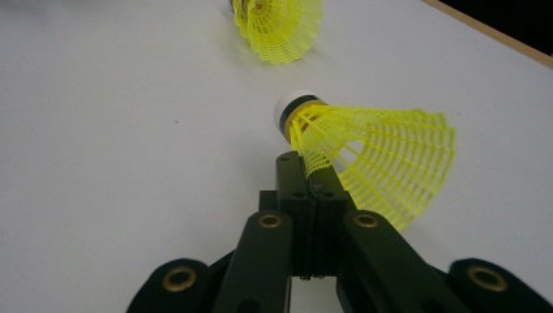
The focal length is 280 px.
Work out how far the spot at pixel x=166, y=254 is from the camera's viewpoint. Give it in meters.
0.127 m.
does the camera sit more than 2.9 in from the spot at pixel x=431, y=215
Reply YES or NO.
YES.
